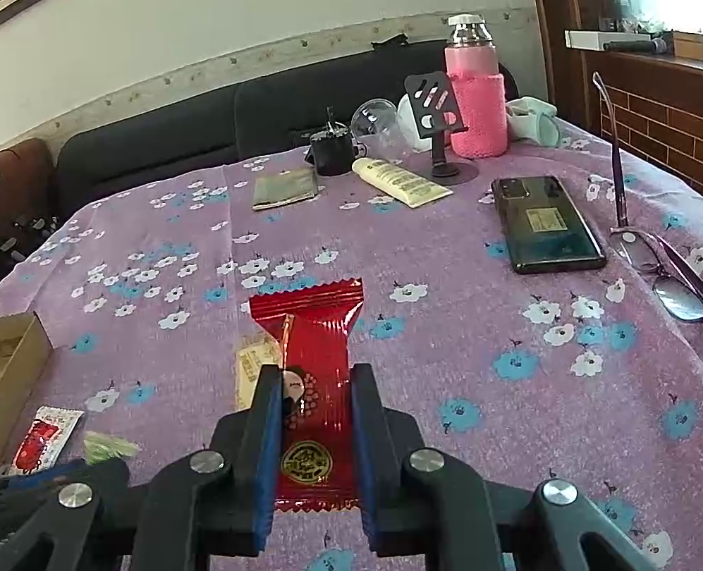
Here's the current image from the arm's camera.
Input: From the camera, how far is the surface at (422, 9)? I need it in inches.
Output: 59.6
Input: Depth to the surface at (223, 468), please. I need it in inches.
Output: 2.9
Input: how far apart the surface at (223, 468) and the surface at (599, 160)
I need it in inches.
Output: 19.9
Input: Measure the straight-line distance from the surface at (15, 51) to the surface at (77, 295). I need it in inches.
Output: 75.5
